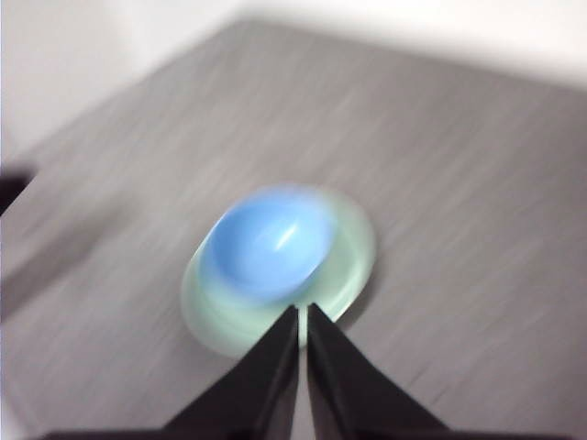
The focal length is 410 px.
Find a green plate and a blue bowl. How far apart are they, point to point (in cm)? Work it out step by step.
Green plate: at (227, 324), depth ≈ 43.8 cm
Blue bowl: at (268, 245), depth ≈ 49.0 cm
Offset across the image ≈ 9.0 cm
Depth offset = 49.0 - 43.8 = 5.2 cm
Total distance = √(offset across the image² + depth offset²) = √(9.0² + 5.2²) = 10.4 cm
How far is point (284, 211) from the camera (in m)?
0.488
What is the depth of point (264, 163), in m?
0.615
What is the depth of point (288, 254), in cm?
48.0
